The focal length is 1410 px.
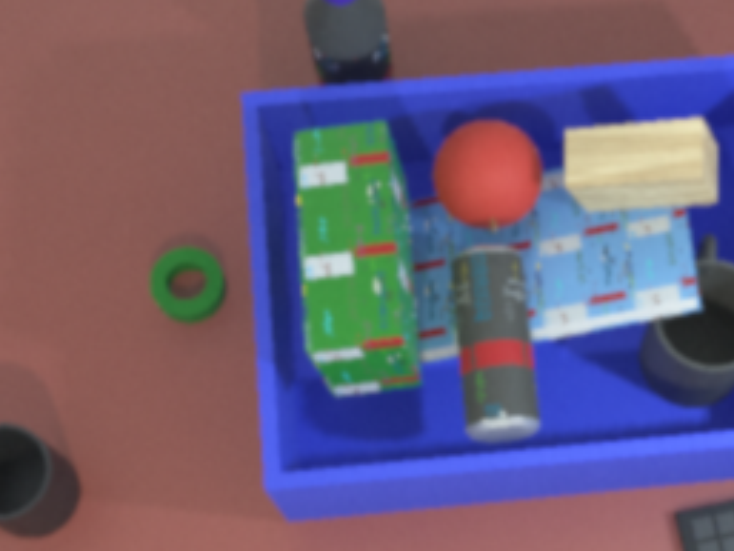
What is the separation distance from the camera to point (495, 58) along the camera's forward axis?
47.46 inches

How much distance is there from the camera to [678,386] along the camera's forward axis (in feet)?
3.417

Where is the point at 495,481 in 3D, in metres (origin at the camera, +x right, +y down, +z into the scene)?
(0.091, 0.147, 1.000)

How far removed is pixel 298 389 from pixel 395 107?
231 millimetres

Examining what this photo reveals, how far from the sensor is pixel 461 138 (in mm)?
1039

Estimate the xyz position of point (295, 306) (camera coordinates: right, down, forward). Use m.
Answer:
(-0.056, 0.026, 1.139)

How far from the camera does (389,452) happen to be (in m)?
1.091

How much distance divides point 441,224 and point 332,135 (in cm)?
13.8

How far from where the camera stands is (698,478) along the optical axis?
1048 millimetres

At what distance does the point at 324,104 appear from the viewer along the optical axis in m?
1.074

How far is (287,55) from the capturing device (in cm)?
122.0

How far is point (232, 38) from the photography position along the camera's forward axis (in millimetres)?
1229
